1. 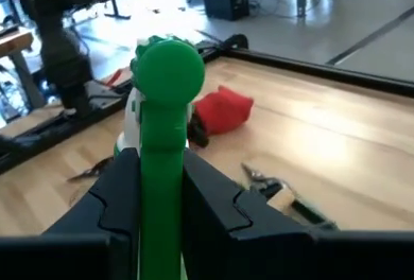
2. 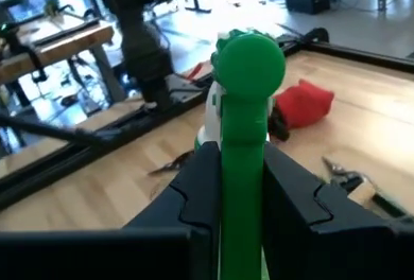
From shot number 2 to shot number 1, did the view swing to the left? No.
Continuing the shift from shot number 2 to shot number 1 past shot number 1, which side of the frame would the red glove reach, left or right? Left.
